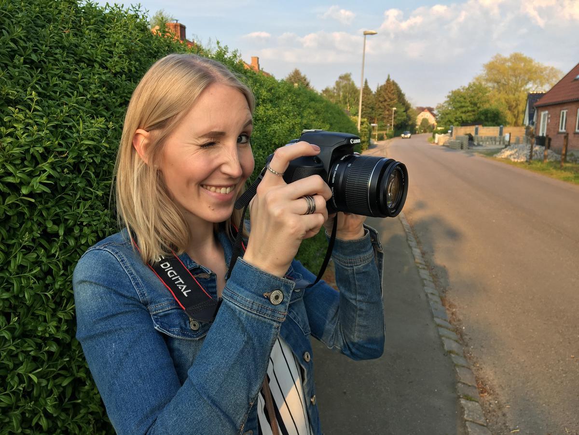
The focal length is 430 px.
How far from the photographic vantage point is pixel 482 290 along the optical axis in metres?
5.42

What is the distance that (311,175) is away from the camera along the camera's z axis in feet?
4.24

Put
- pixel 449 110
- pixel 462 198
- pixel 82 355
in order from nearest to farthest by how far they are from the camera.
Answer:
pixel 82 355 → pixel 462 198 → pixel 449 110

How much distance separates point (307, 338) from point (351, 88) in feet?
231

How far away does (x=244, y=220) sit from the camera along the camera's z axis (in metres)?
1.59

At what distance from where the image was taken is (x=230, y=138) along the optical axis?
134cm

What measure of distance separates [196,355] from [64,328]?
52cm

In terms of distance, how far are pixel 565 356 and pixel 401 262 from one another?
268cm

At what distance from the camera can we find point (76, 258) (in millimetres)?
1522

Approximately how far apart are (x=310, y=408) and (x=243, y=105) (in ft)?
3.51

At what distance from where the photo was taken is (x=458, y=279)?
584 centimetres

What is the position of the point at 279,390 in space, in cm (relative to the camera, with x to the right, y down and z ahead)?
(-3, 55, 139)

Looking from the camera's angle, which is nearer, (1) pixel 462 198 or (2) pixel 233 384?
(2) pixel 233 384

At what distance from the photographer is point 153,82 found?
1345 millimetres

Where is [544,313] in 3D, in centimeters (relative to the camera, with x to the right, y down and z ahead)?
(279, 105, 474)

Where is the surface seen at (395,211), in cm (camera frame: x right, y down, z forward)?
(38, -2, 154)

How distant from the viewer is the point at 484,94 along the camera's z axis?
5338cm

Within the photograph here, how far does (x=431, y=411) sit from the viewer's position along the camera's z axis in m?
3.16

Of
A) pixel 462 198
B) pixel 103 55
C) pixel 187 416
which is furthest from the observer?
pixel 462 198

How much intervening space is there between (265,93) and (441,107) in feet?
196

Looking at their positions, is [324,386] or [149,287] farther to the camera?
[324,386]

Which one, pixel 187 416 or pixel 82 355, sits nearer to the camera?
pixel 187 416

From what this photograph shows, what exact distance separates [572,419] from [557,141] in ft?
86.8
